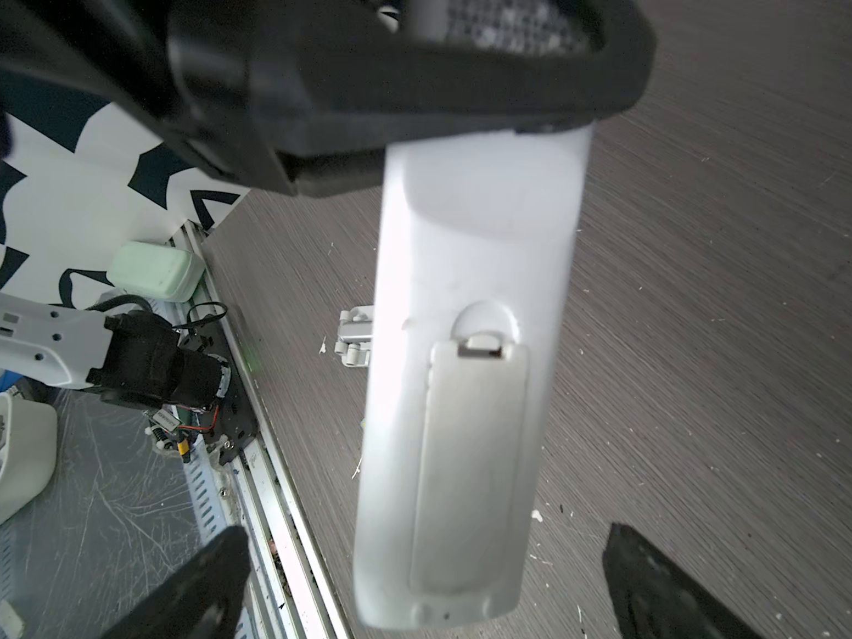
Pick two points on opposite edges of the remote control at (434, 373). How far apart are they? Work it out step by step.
True span ≈ 4.5 cm
Opposite edges: (369, 367), (551, 385)
Span in pixels = sqrt((551 - 369)^2 + (385 - 367)^2) = 183 px
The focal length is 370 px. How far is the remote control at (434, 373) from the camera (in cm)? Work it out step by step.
Distance from the camera = focal length * true span / span in pixels = 370 * 4.5 / 183 = 9.1 cm
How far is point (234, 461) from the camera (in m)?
0.44
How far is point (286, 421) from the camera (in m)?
0.43
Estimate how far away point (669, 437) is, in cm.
27.6
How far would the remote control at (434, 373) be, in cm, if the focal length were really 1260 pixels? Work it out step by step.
Distance from the camera = focal length * true span / span in pixels = 1260 * 4.5 / 183 = 31.0 cm
